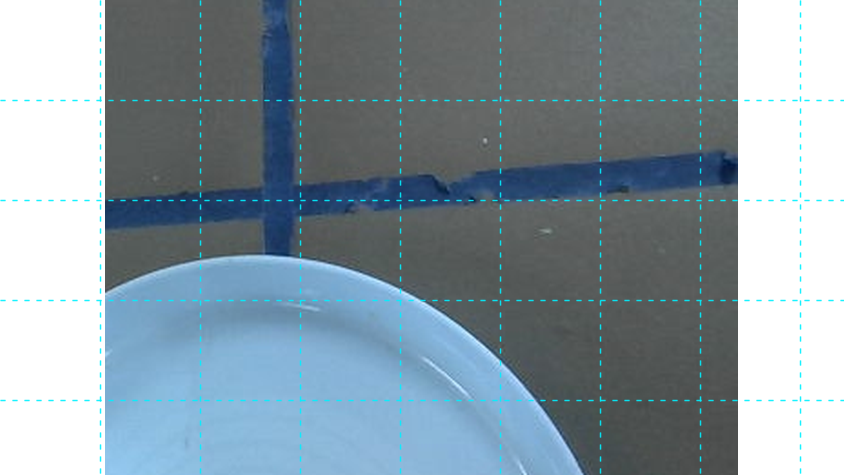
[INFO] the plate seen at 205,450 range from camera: 9 inches
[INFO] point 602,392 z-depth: 9 inches
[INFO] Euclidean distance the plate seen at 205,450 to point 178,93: 4 inches
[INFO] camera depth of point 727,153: 9 inches
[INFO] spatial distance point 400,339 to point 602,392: 2 inches
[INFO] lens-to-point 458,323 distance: 9 inches
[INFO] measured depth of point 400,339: 9 inches
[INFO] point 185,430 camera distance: 9 inches
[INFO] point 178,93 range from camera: 10 inches
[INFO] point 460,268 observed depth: 10 inches
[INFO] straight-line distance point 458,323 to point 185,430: 3 inches
